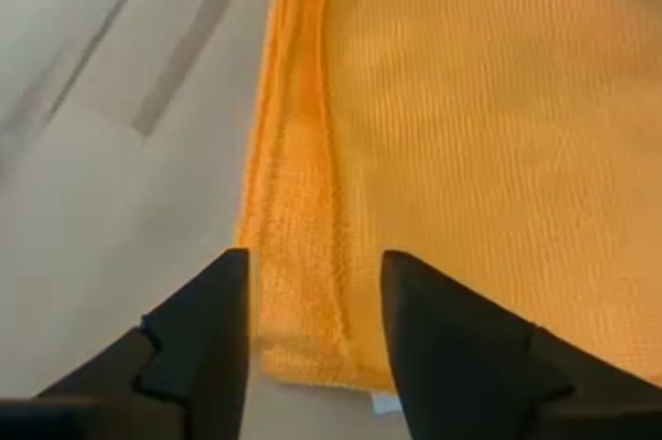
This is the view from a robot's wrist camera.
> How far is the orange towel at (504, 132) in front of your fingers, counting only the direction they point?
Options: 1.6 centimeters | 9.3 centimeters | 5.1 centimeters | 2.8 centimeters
9.3 centimeters
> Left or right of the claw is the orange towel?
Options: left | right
right
